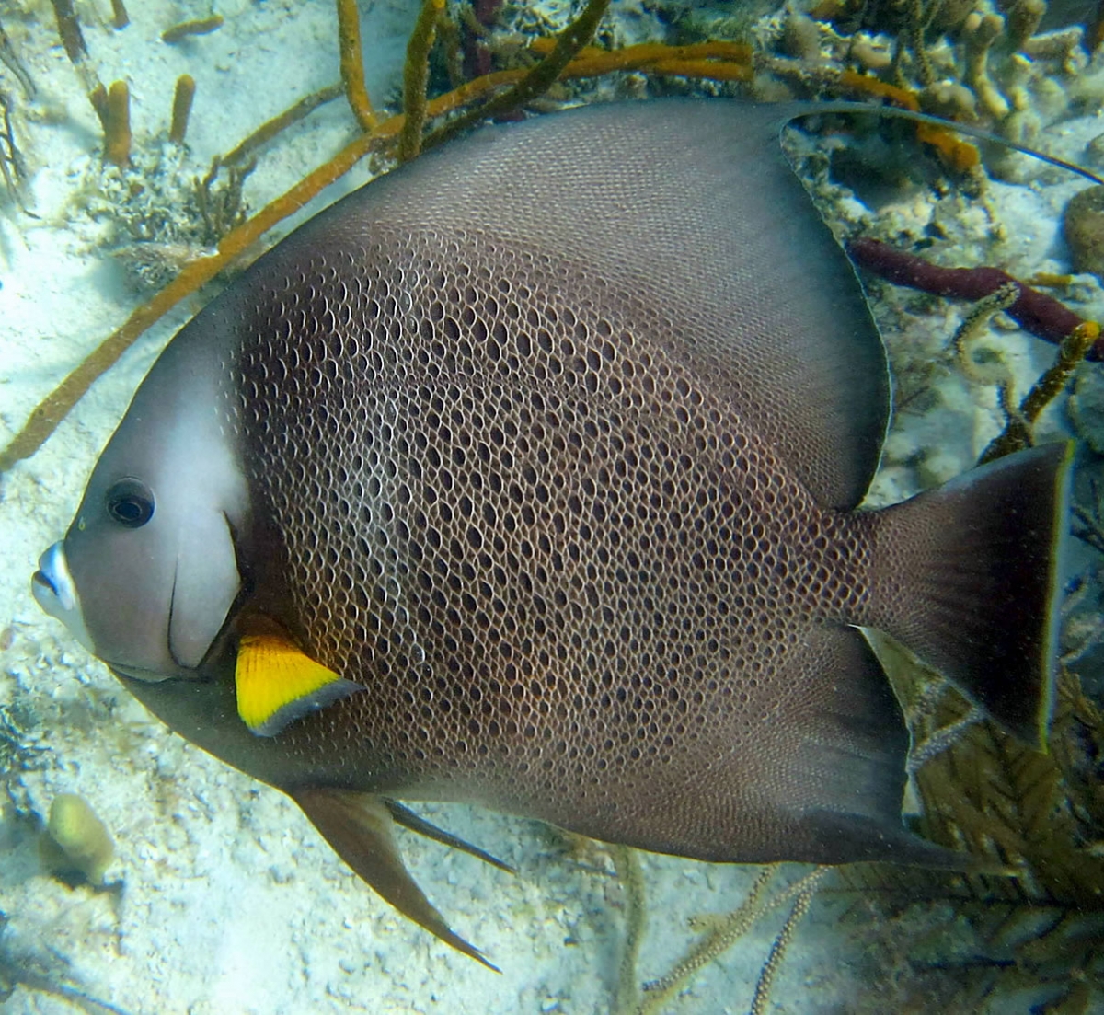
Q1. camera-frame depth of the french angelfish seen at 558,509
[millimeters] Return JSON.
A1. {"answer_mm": 278}

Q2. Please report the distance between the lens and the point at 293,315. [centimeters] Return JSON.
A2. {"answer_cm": 28.5}

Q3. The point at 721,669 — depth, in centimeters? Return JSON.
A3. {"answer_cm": 29.2}

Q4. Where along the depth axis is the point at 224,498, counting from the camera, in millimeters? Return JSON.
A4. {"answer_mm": 284}

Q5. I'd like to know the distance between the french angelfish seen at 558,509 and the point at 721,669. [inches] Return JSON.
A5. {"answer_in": 3.1}

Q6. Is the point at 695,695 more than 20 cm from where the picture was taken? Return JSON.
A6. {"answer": true}

